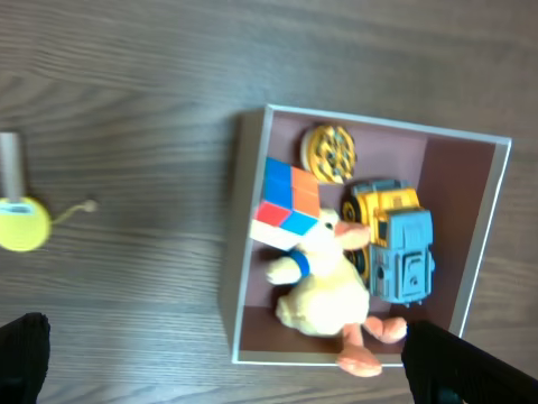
the colour cube left-right relation to gripper:
right
approach-axis distance from the jaw tips to the yellow toy at (323, 309) (cm):
16.1
the small gold round toy at (328, 156) left/right of gripper:
right
